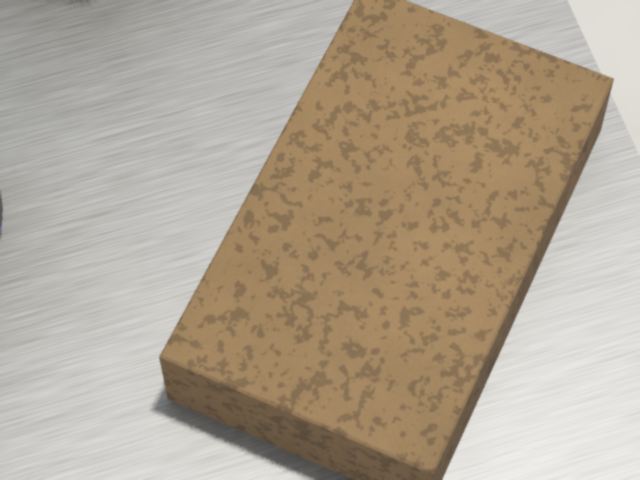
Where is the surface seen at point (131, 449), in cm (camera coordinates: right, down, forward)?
(-6.3, 7.0, 61.0)

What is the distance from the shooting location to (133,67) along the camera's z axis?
67.9cm

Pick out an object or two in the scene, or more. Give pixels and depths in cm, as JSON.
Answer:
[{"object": "box", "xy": [387, 243], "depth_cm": 60.3}]

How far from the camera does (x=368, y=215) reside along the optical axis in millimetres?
608

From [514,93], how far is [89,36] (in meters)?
0.166

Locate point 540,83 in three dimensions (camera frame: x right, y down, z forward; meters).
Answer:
(0.076, -0.054, 0.632)

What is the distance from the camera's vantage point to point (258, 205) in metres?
0.610

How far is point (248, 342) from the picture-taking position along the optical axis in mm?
587

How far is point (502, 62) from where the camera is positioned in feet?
2.086

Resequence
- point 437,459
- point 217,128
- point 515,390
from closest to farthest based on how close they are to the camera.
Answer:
point 437,459, point 515,390, point 217,128

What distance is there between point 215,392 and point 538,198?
12.6 cm

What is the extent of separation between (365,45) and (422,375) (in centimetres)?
12.7

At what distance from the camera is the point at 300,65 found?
67.9cm

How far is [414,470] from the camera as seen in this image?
57.1 cm

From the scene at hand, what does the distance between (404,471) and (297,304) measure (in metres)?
0.065

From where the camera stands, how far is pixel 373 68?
63.5cm

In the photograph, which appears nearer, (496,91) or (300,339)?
(300,339)

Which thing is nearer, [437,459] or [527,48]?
[437,459]
